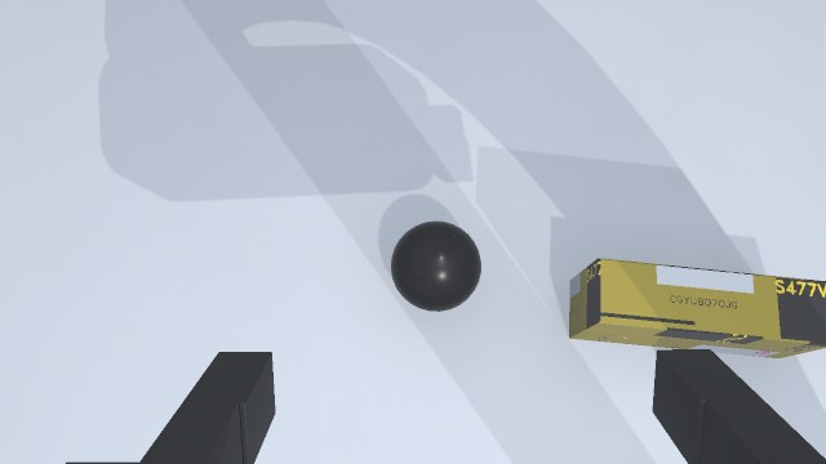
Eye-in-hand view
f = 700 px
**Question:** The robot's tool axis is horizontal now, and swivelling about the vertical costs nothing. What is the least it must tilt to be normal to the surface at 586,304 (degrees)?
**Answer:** About 0 deg.

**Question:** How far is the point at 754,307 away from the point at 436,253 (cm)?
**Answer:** About 13 centimetres.

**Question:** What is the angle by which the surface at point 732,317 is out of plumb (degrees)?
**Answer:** About 90 deg.

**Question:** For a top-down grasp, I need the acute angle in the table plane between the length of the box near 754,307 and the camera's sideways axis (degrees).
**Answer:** About 5 deg.

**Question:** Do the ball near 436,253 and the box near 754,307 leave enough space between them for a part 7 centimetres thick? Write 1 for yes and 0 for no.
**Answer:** 0

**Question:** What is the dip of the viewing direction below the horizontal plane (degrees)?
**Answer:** About 72 deg.

